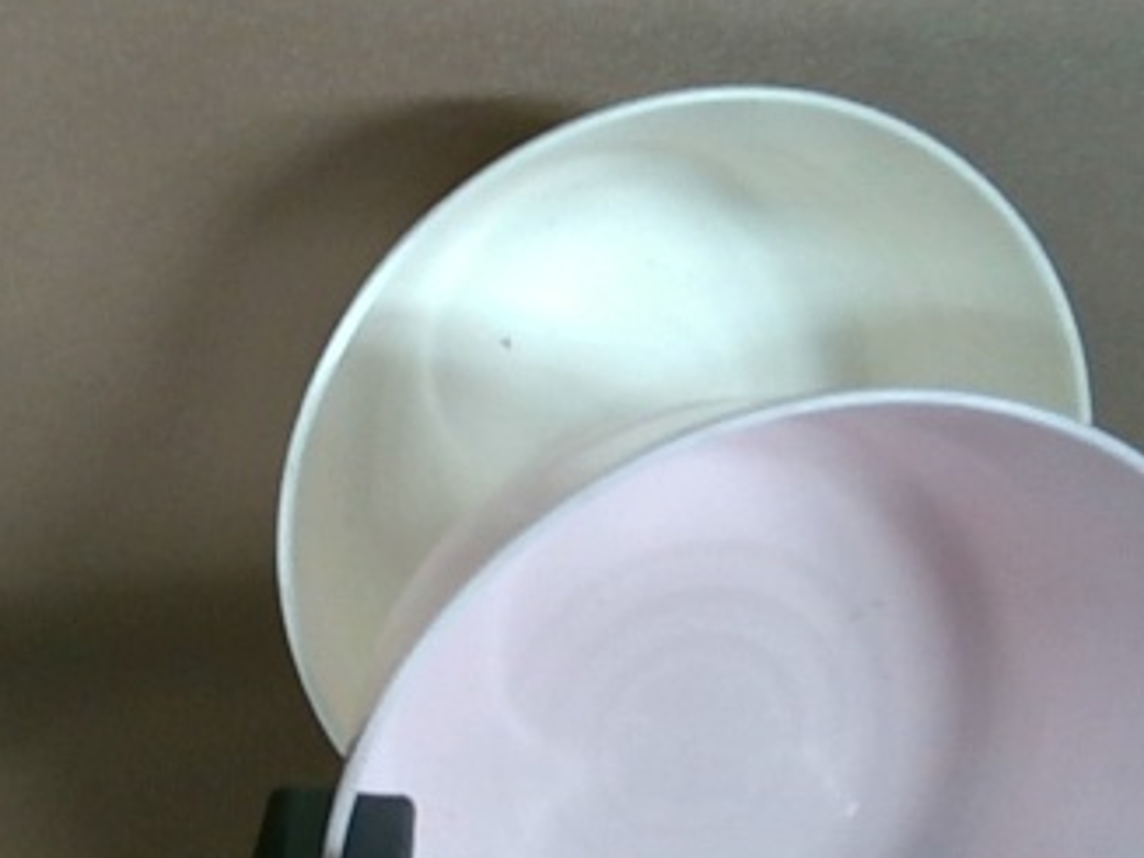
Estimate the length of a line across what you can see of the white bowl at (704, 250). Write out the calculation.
Real size ≈ 10.7 cm
Edges: (281, 511), (998, 193)
Size in pixels = √((998 - 281)² + (511 - 193)²) = 784 px
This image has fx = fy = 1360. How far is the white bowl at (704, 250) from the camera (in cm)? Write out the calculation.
Distance from the camera = focal length × real size / size in pixels = 1360 × 10.7 / 784 = 18.6 cm
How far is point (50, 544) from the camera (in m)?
0.211
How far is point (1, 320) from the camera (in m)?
0.201
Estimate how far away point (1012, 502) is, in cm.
16.4
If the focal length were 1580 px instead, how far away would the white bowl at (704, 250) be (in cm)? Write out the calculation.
Distance from the camera = focal length × real size / size in pixels = 1580 × 10.7 / 784 = 21.6 cm
